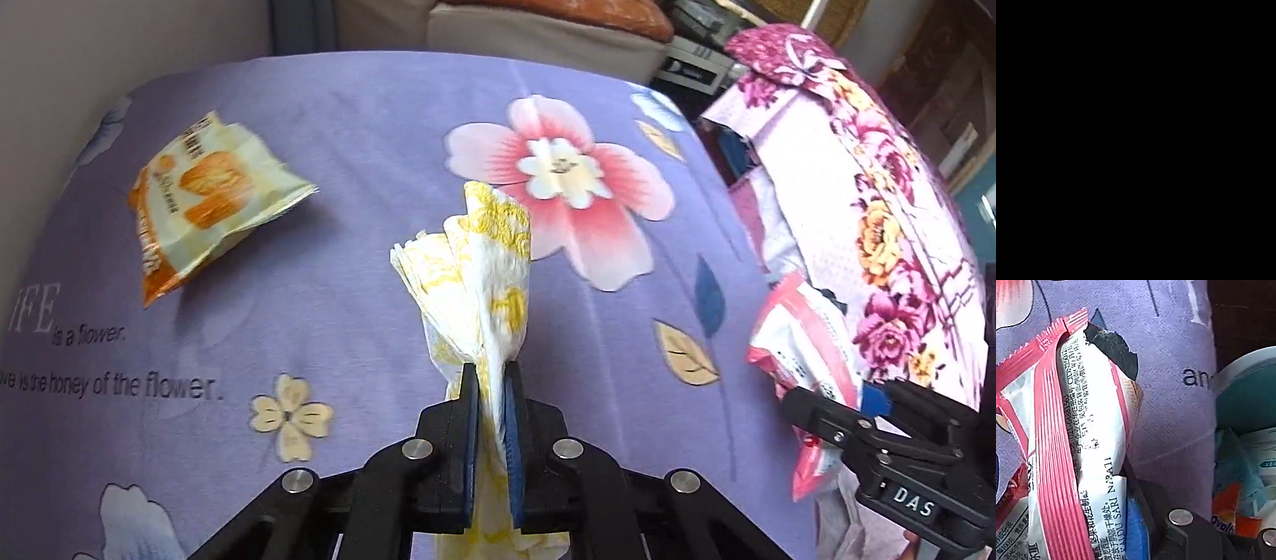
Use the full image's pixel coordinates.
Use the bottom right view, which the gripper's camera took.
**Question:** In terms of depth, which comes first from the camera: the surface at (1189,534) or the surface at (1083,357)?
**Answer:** The surface at (1189,534)

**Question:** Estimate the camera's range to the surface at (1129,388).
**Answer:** 10.6cm

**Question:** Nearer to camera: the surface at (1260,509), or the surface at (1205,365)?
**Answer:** The surface at (1205,365)

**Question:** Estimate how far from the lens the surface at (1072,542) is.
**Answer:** 9.1cm

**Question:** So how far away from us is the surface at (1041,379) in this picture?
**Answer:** 10.7cm

